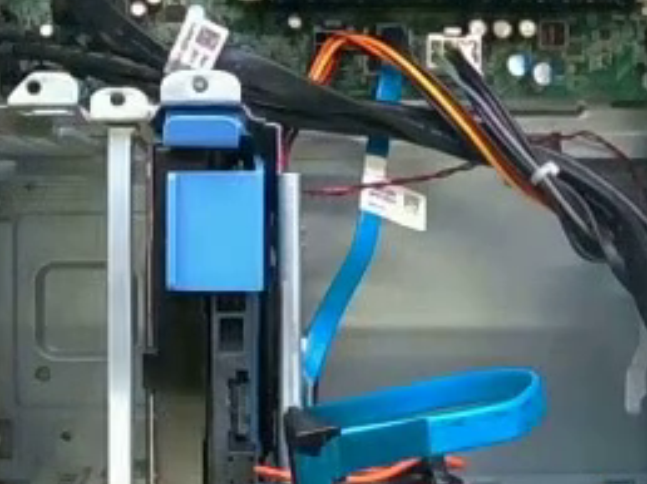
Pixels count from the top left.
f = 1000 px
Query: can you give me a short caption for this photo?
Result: The inside of a computer case with bundled wires, flat blue cables and part of a green circuit board.
Query: Distance from the point at x=31, y=415 to the point at x=206, y=415?
Result: 16.5 centimeters
Query: Checking: how far is point x=76, y=480 from my camera right now?
Result: 33.7 centimeters
Query: In terms of distance from the camera, by what margin does the point at x=31, y=415 exceed point x=292, y=244?
Result: 13.5 centimeters
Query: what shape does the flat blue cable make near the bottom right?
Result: It bends around into a long, flattened loop.
Query: So is the point at x=206, y=415 further from the camera than 10 centimeters, would you say?
Result: yes
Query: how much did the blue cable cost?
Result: can't tell from the photo
